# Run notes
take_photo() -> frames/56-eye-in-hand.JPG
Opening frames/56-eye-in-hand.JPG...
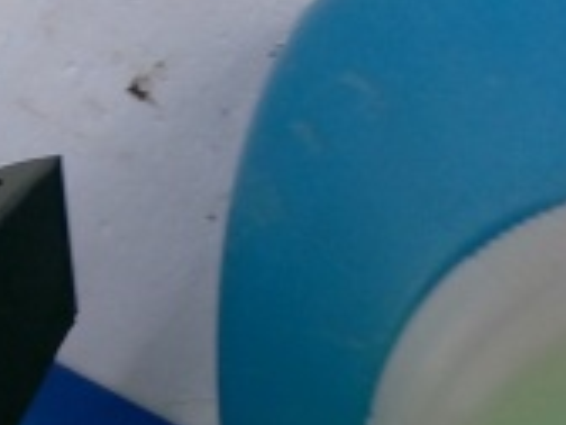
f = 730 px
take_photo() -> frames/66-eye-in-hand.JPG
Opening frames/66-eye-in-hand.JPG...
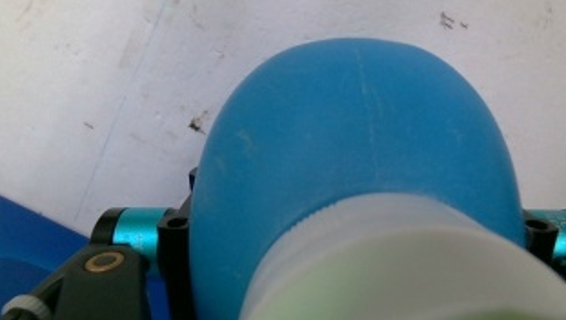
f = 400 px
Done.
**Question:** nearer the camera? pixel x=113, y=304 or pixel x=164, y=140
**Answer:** Pixel x=113, y=304.

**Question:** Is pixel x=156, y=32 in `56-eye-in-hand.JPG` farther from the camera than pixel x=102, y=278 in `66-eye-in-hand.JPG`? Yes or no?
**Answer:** Yes.

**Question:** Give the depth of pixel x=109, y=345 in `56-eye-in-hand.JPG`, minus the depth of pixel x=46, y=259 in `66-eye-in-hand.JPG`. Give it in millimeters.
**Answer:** 36 mm.

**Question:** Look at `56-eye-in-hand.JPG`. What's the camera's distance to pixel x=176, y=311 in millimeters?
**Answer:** 228 mm.

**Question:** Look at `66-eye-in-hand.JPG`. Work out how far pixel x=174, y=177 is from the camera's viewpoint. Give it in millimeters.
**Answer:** 225 mm.

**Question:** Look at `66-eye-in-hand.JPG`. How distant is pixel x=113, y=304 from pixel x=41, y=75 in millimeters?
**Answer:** 188 mm.

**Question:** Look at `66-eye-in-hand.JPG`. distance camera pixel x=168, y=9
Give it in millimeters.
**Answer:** 214 mm.

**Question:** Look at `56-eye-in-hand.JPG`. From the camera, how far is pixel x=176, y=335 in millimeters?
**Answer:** 229 mm.

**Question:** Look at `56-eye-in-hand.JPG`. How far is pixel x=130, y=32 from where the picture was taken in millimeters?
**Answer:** 212 mm.

